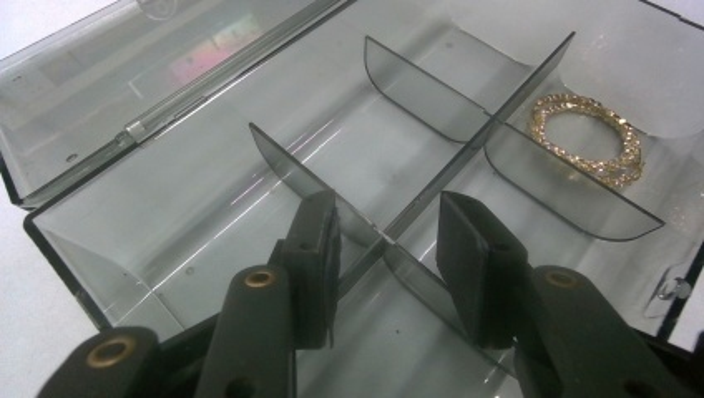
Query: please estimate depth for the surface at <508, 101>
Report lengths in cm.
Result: Roughly 13.0 cm.
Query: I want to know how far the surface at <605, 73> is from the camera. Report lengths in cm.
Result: It's about 15.0 cm away.
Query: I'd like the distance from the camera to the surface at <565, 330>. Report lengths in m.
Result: About 0.051 m.
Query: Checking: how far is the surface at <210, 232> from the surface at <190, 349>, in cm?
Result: My estimate is 7.5 cm.
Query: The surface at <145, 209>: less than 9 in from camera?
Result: Yes
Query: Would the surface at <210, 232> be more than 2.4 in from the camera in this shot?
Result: Yes
